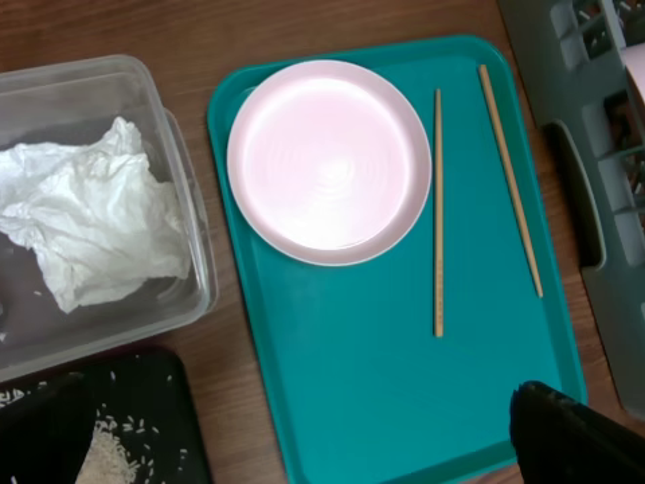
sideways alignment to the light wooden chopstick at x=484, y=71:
right: 18 centimetres
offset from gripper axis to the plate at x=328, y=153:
right: 2 centimetres, down: 3 centimetres
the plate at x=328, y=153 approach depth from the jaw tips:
33 centimetres
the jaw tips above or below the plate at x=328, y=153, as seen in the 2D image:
below
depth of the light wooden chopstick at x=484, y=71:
44 centimetres
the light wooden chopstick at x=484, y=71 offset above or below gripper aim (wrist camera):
up: 3 centimetres
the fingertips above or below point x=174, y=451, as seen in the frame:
above
